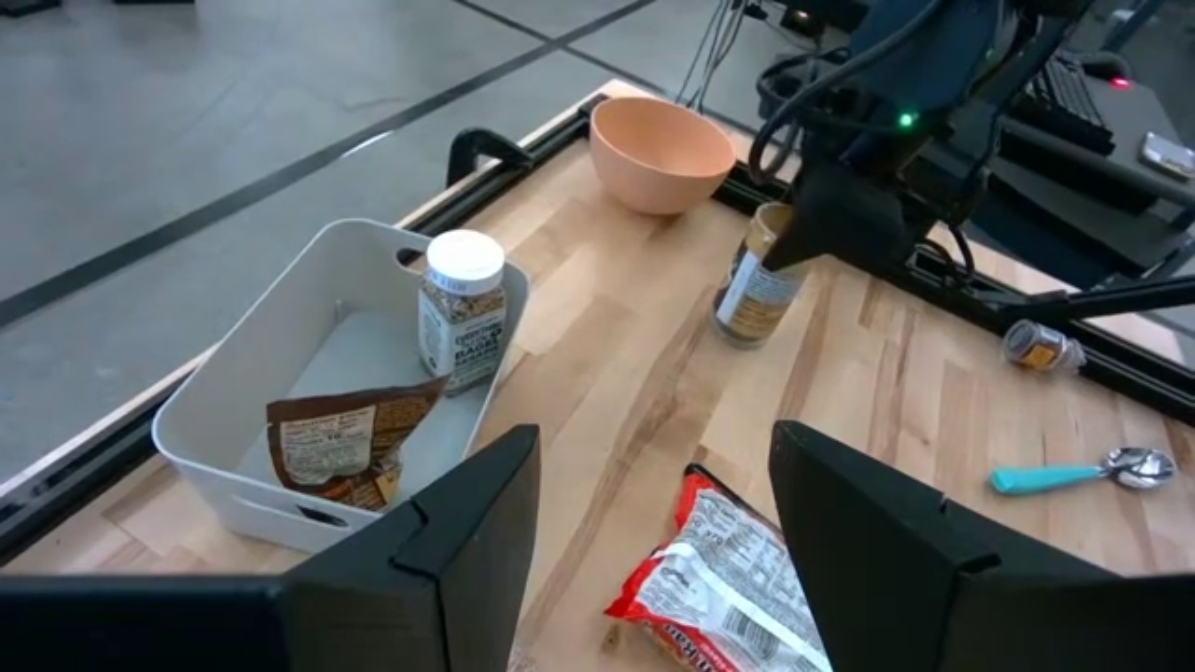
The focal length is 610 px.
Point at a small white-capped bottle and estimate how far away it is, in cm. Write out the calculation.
Location: (460, 307)
Edge pixels: (419, 312), (505, 312)
Size in the image = 505 - 419 = 86 px
Real size ~ 5.3 cm
Distance = focal length * real size / size in the image = 610 * 5.3 / 86 = 37.6 cm
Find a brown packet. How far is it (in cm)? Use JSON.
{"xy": [346, 439], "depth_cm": 28.2}
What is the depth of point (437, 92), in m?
2.450
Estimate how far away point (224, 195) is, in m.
1.784
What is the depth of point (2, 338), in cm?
131.6
